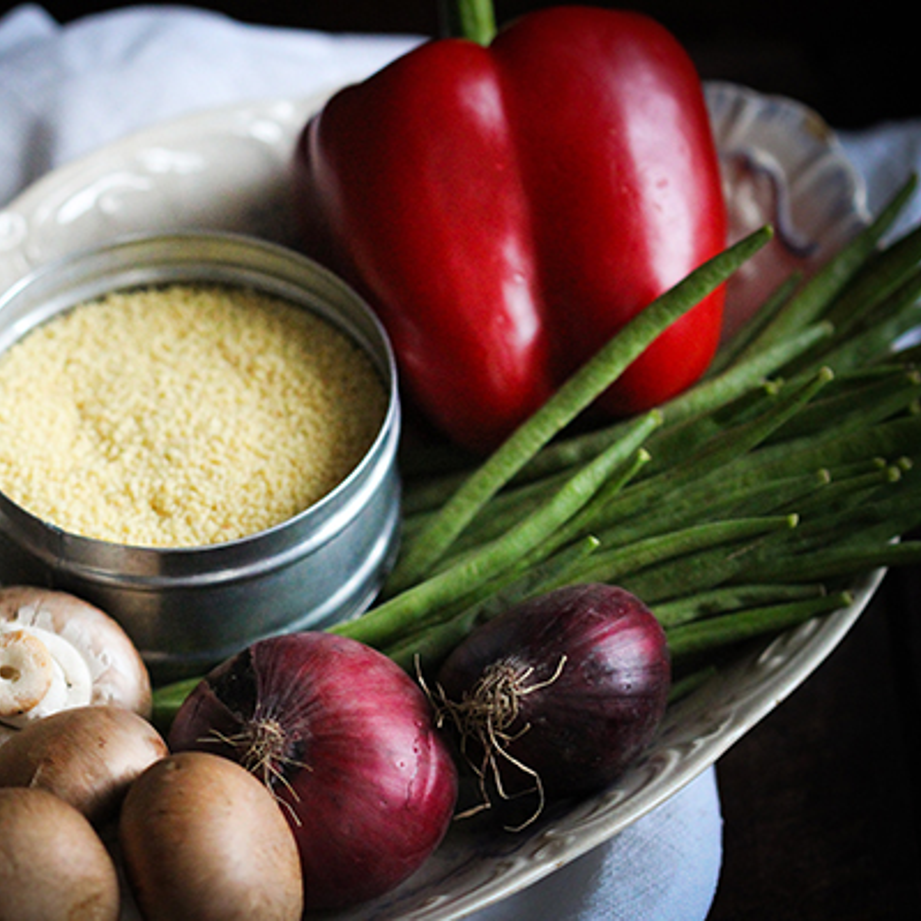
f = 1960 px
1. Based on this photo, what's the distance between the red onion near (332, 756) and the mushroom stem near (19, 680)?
0.067 m.
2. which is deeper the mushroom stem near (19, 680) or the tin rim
The tin rim.
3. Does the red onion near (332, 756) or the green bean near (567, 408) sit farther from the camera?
The green bean.
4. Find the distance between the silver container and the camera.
0.422 m.
